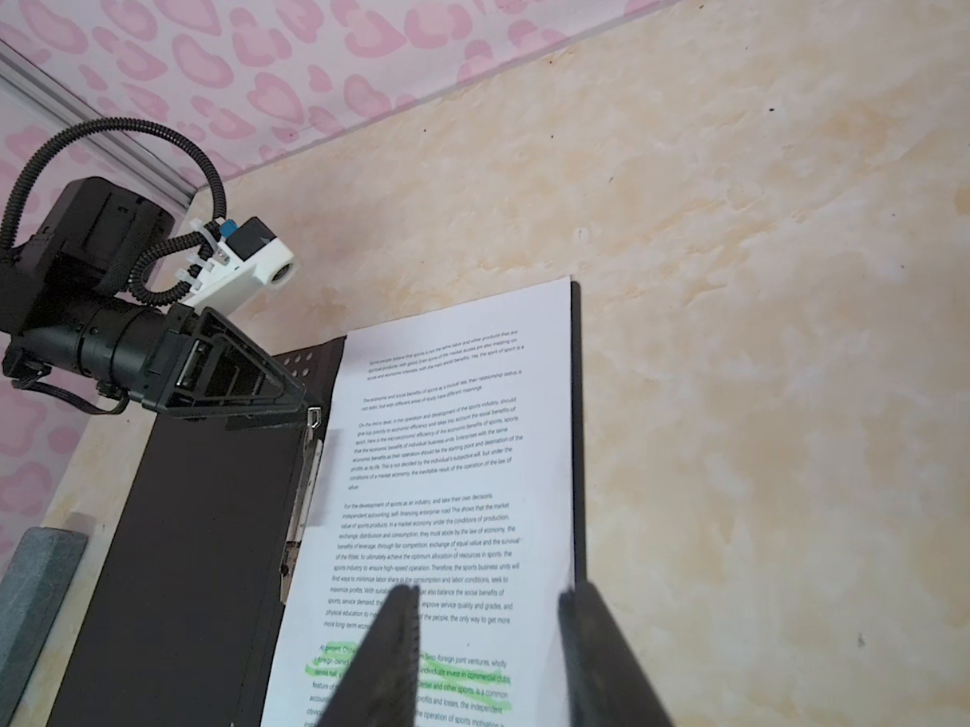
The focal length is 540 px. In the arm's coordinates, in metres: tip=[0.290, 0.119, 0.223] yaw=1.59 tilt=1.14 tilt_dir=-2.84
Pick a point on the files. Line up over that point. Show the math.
Files: pixel (439, 490)
Where the gripper would land: (719, 659)
Gap right in the image ~ -0.159 m
Gap up in the image ~ 0.096 m
Image right, in the arm's axes = (cos(yaw), sin(yaw)) = (cos(1.59), sin(1.59)) = (-0.019, 1.000)
Image up, in the arm's axes = (-sin(yaw), cos(yaw)) = (-1.000, -0.019)
Move = gap right * image right + gap up * image up = -0.159 * (-0.019, 1.000) + 0.096 * (-1.000, -0.019) = (-0.093, -0.161) m
Goal = tip + move = (0.290, 0.119) + (-0.093, -0.161) = (0.197, -0.042) m
Length of the move = sqrt((-0.093)**2 + (-0.161)**2) = 0.186 m
Lined up already (within 0.02 m)? 0.186 >= 0.02, so no
